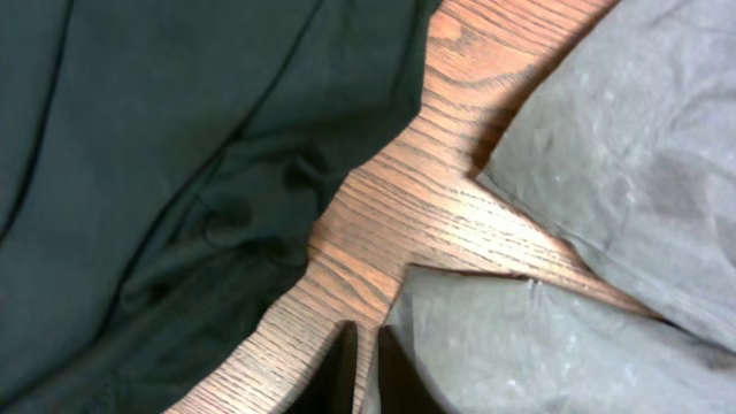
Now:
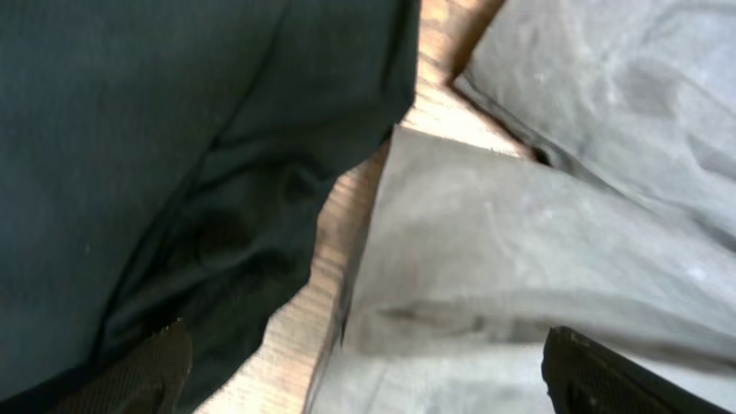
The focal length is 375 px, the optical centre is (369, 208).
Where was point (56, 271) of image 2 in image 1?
[89, 235]
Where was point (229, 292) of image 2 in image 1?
[228, 270]
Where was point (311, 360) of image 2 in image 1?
[306, 357]
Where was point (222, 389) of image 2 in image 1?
[216, 373]
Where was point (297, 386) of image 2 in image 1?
[286, 383]
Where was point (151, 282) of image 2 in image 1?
[164, 253]
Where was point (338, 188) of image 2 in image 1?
[345, 189]
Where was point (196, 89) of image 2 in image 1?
[224, 86]
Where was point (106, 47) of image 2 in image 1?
[156, 48]
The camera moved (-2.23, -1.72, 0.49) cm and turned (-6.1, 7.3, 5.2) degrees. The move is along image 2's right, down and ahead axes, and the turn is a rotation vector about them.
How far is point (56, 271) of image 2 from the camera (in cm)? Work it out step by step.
In image 1: (89, 235)
Lens distortion: small
Without the rotation = (89, 235) rotated by (6.1, -7.3, -5.2) degrees = (11, 226)
Disparity in x = 11 − 56 = -45 px
Pixels from centre = 11 − 369 = -358 px
Depth = (focal length × move right − pixels from centre × move ahead) ÷ disparity = (375 × (-2.23) − (-358) × 0.49) ÷ (-45) = (-836.25 − (-175.42)) ÷ (-45) = -660.83 ÷ (-45) = 14.7 cm
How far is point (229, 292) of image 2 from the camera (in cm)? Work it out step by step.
In image 1: (228, 270)
Lens distortion: small
Without the rotation = (228, 270) rotated by (6.1, -7.3, -5.2) degrees = (178, 247)
Disparity in x = 178 − 229 = -51 px
Pixels from centre = 178 − 369 = -191 px
Depth = (focal length × move right − pixels from centre × move ahead) ÷ disparity = (375 × (-2.23) − (-191) × 0.49) ÷ (-51) = (-836.25 − (-93.59)) ÷ (-51) = -742.66 ÷ (-51) = 14.6 cm
